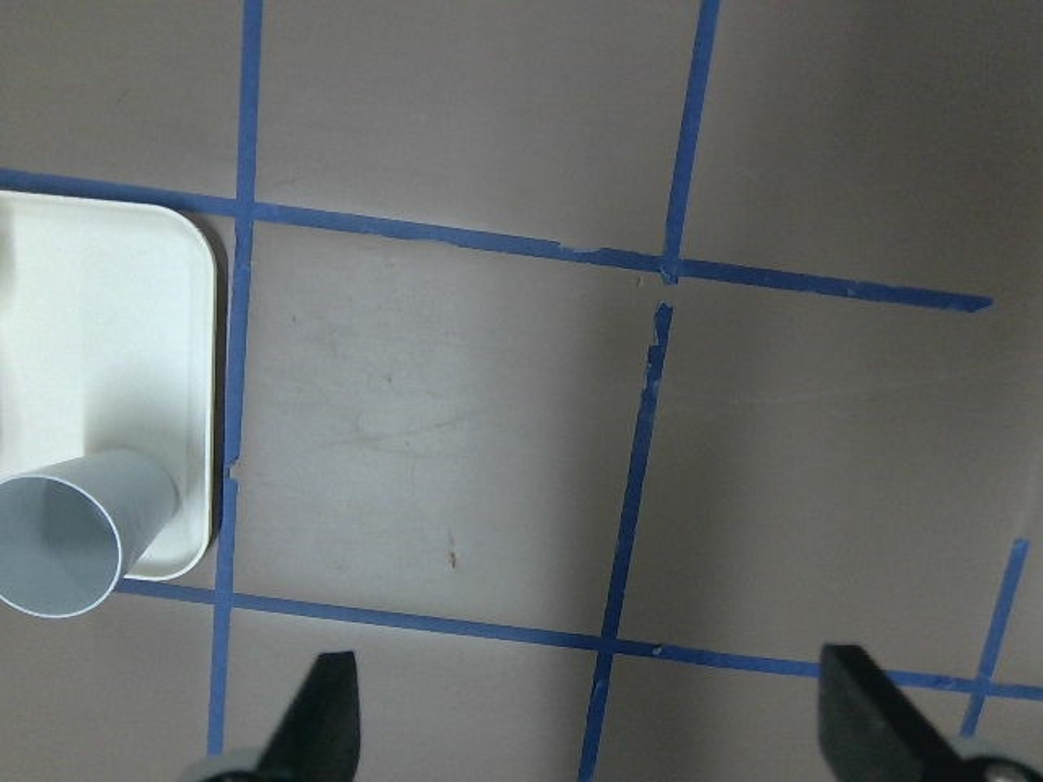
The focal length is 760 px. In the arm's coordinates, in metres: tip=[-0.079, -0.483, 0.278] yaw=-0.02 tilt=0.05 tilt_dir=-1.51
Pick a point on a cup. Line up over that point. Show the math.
Cup: at (82, 517)
Spot straight below the gripper: (548, 413)
Gap right in the image ≈ -0.268 m
Gap up in the image ≈ -0.051 m
Image right, in the arm's axes = (cos(yaw), sin(yaw)) = (cos(-0.02), sin(-0.02)) = (1.000, -0.020)
Image up, in the arm's axes = (-sin(yaw), cos(yaw)) = (0.020, 1.000)
Move = gap right × image right + gap up × image up = -0.268 × (1.000, -0.020) + (-0.051) × (0.020, 1.000) = (-0.269, -0.046) m
New position = tip + move = (-0.079, -0.483) + (-0.269, -0.046) = (-0.348, -0.529) m
Length of the move = √((-0.269)² + (-0.046)²) = 0.273 m
Lined up before moving (within 0.02 m)? 0.273 ≥ 0.02, so no
